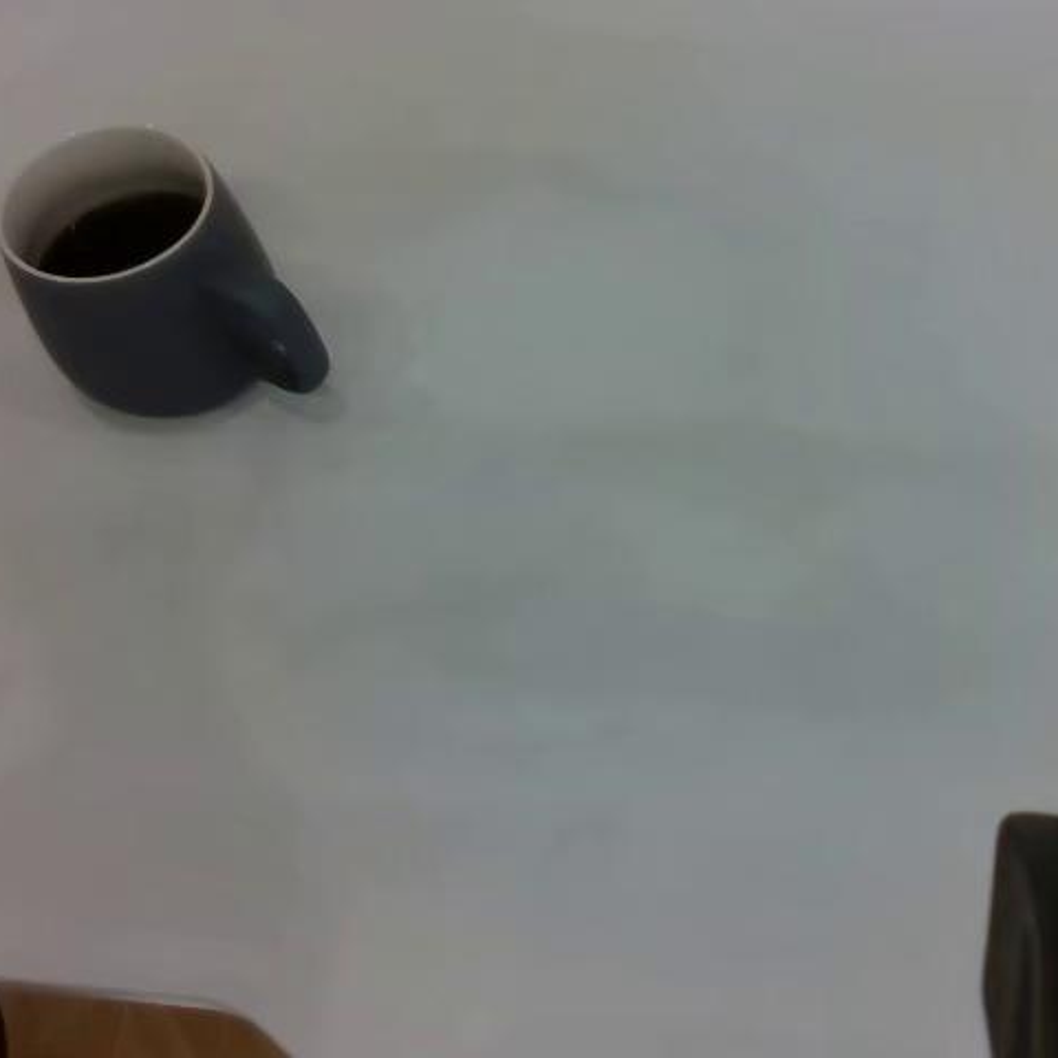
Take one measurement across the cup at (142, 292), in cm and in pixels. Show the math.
Actual size ≈ 9.2 cm
Edges: (50, 351), (248, 227)
Apparent size = √((248 - 50)² + (351 - 227)²) = 234 px
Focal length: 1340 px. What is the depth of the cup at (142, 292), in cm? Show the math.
Depth = focal length × actual size / apparent size = 1340 × 9.2 / 234 = 52.7 cm
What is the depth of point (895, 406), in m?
0.582
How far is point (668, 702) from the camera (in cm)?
51.4
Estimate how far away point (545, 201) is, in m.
0.636
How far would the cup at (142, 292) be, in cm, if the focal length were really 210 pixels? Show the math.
Depth = focal length × actual size / apparent size = 210 × 9.2 / 234 = 8.3 cm
